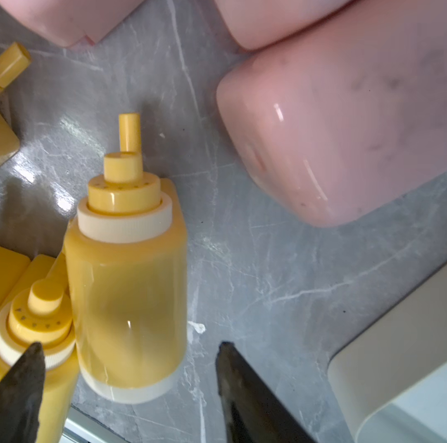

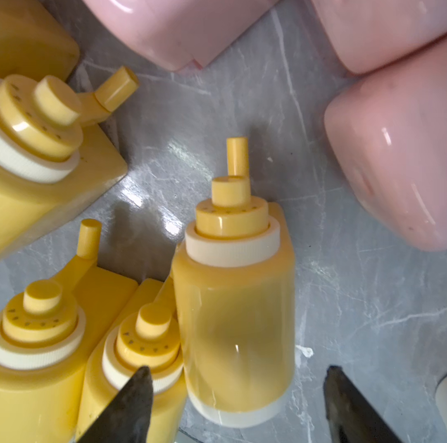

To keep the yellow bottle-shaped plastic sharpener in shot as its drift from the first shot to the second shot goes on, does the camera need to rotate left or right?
right
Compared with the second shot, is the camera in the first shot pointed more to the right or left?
right
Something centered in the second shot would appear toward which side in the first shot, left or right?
left
